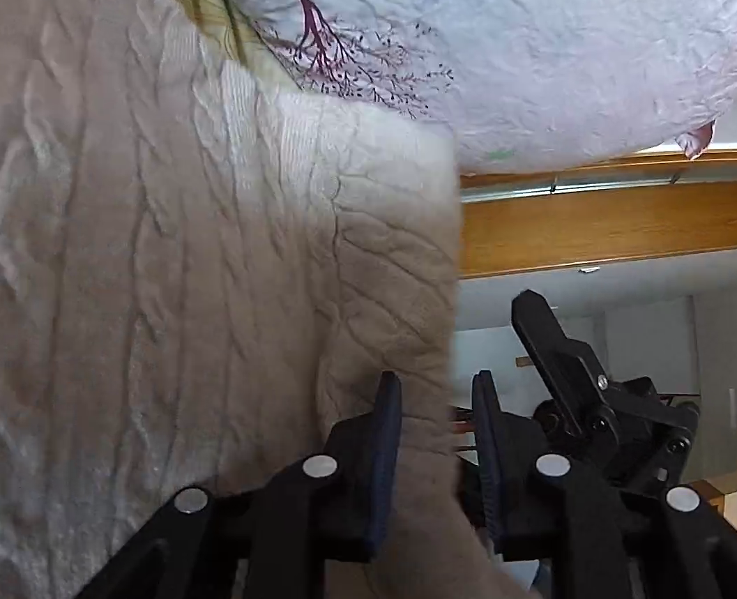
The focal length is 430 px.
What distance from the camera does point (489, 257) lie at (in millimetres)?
1532

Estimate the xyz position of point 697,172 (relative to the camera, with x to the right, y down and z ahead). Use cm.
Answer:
(121.0, -47.4, 119.7)

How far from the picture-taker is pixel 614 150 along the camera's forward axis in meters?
0.259

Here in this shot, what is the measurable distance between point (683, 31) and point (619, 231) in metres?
1.453

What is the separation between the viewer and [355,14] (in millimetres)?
149

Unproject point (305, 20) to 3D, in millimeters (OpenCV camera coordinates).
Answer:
(-32, -118, 155)

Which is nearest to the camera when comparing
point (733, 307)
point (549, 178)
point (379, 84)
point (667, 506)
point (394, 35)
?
point (667, 506)

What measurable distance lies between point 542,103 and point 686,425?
0.174 m

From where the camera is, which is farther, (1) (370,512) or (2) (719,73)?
(2) (719,73)

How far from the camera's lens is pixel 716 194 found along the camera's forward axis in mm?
1211

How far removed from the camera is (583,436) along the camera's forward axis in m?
0.130

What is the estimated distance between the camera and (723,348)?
2.676m

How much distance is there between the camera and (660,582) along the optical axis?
47 mm

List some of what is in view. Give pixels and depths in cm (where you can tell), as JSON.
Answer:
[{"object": "wooden headboard", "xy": [617, 224], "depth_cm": 137.1}, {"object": "beige cable-knit sweater", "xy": [94, 245]}]

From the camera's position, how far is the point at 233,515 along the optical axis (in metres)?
0.073

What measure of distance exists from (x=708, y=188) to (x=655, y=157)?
113.1 centimetres

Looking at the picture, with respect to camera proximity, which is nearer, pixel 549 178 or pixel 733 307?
pixel 549 178

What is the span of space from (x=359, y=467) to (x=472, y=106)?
0.191 meters
